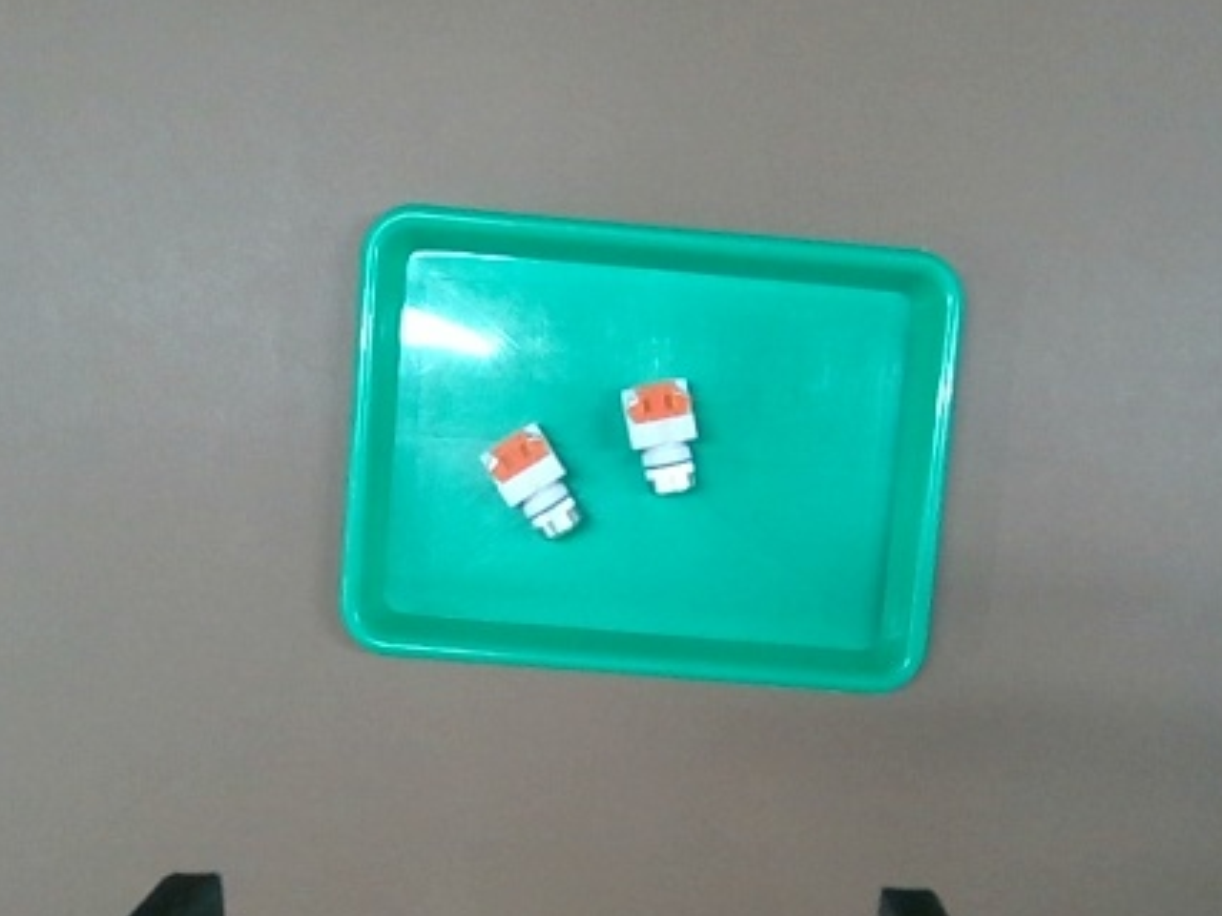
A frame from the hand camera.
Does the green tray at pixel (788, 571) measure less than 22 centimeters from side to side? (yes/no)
no
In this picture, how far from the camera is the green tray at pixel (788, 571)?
The green tray at pixel (788, 571) sits about 662 millimeters away.
